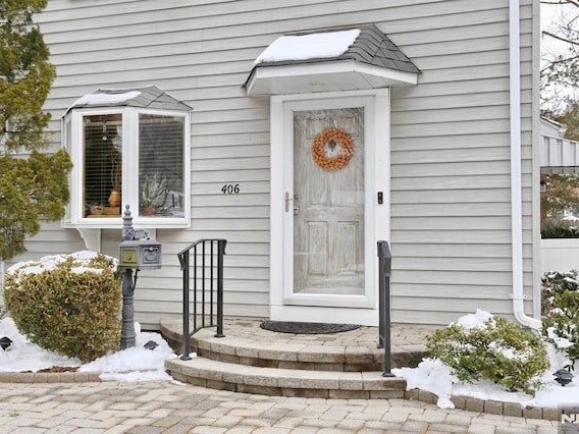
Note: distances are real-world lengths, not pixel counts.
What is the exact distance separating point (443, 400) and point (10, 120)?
162 inches

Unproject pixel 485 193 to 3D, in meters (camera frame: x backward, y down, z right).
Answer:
(-4.98, -0.20, 1.64)

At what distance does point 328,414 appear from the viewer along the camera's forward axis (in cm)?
362

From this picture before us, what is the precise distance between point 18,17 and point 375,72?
3.19m

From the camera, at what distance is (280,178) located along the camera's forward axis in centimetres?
546

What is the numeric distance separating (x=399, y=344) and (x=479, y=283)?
40.4 inches

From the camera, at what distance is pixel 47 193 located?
17.1 ft

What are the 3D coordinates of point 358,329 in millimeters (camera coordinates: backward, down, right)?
(-5032, 952, 582)

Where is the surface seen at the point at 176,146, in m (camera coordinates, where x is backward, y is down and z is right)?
(-5.87, -0.70, -1.11)

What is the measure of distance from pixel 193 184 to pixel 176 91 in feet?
3.16

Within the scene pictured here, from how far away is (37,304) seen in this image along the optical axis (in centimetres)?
459

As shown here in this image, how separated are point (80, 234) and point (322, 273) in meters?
2.64

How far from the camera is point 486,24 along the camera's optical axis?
16.4 feet

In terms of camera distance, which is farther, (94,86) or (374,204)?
(94,86)

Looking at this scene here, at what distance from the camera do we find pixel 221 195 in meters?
5.75

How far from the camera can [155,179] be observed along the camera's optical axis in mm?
5813

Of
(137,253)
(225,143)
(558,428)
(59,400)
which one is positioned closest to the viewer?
(558,428)

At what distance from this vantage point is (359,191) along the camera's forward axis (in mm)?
5329

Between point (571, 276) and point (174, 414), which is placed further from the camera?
point (571, 276)

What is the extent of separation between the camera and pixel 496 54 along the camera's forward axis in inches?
195

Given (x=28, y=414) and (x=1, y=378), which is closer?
(x=28, y=414)

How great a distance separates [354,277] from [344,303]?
250 mm

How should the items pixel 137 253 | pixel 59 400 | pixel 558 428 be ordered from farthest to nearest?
pixel 137 253, pixel 59 400, pixel 558 428
